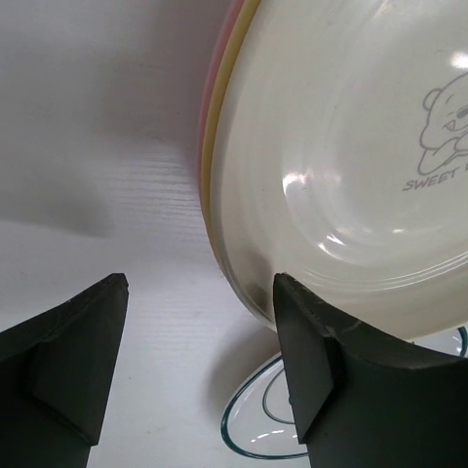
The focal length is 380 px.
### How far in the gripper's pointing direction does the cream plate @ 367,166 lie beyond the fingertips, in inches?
1.2 inches.

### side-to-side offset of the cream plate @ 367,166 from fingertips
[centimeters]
6.5 centimeters to the right.

